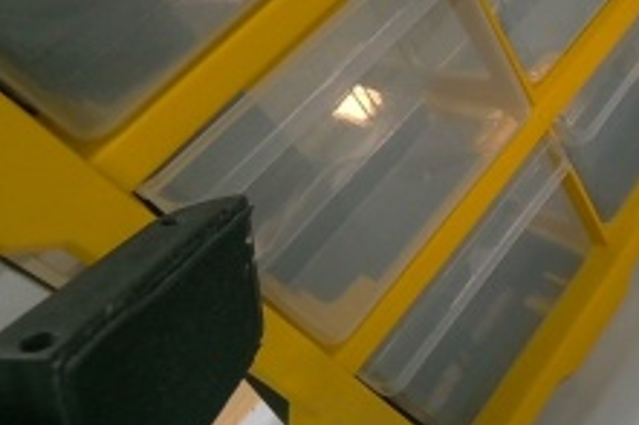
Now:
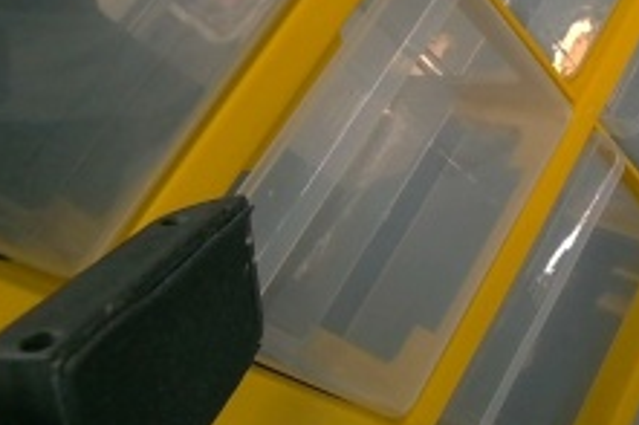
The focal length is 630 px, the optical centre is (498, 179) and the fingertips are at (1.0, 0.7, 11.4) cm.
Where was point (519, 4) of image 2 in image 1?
[503, 15]
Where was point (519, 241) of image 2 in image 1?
[465, 214]
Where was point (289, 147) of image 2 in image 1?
[259, 102]
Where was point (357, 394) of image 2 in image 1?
[300, 315]
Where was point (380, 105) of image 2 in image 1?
[352, 79]
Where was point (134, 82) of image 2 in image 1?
[139, 14]
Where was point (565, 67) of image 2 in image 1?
[531, 76]
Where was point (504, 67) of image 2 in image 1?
[478, 65]
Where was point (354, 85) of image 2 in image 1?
[332, 56]
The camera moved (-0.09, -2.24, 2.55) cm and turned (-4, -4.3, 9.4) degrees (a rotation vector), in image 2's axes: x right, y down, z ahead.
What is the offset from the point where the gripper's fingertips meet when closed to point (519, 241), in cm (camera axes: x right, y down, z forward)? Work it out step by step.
Match in image 1: (465, 214)
Lens distortion: small
Corrected for the turn = (465, 214) rotated by (4, 4.3, -9.4) degrees = (515, 171)
Parallax in y = 171 - 241 = -70 px
Pixels from centre = 171 - 179 = -8 px
Depth = (focal length * move down - pixels from centre * move ahead) / parallax = (630 * (-2.24) - (-8) * 2.55) / (-70) = (-1411.2 - (-20.4)) / (-70) = -1390.8 / (-70) = 19.9 cm
Right of the camera = (x - centre x) * depth / focal length = (519 - 498) * 19.9 / 630 = 0.7 cm
Down from the camera = (y - centre y) * depth / focal length = (241 - 179) * 19.9 / 630 = 2.0 cm
Offset = (right, down, depth) - fingertips = (0.7, 2.0, 19.9) - (1.0, 0.7, 11.4) = (-0.3, 1.3, 8.5) cm
Between the fingers? no
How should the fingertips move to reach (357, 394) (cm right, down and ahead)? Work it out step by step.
Match in image 1: (300, 315)
Lens distortion: small
Corrected for the turn = (300, 315) rotated by (4, 4.3, -9.4) degrees = (373, 293)
Parallax in y = 293 - 394 = -101 px
Pixels from centre = 293 - 179 = 114 px
Depth = (focal length * move down - pixels from centre * move ahead) / parallax = (630 * (-2.24) - 114 * 2.55) / (-101) = (-1411.2 - 290.7) / (-101) = -1701.9 / (-101) = 16.9 cm
Right of the camera = (x - centre x) * depth / focal length = (357 - 498) * 16.9 / 630 = -3.8 cm
Down from the camera = (y - centre y) * depth / focal length = (394 - 179) * 16.9 / 630 = 5.8 cm
Offset = (right, down, depth) - fingertips = (-3.8, 5.8, 16.9) - (1.0, 0.7, 11.4) = (-4.8, 5.1, 5.5) cm
Between the fingers? no
